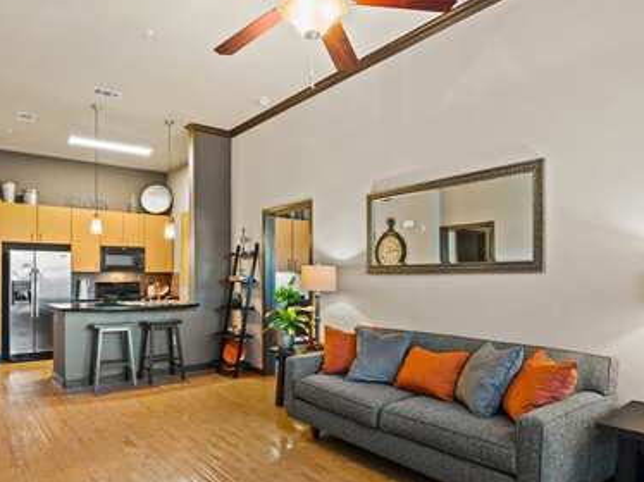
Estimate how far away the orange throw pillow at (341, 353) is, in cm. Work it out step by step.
Opposite edges: (336, 327), (336, 375)
Physical size ≈ 39.0 cm
Apparent size = 375 - 327 = 48 px
Focal length ≈ 460 px
Distance from the camera = focal length * physical size / apparent size = 460 * 39.0 / 48 = 373.8 cm
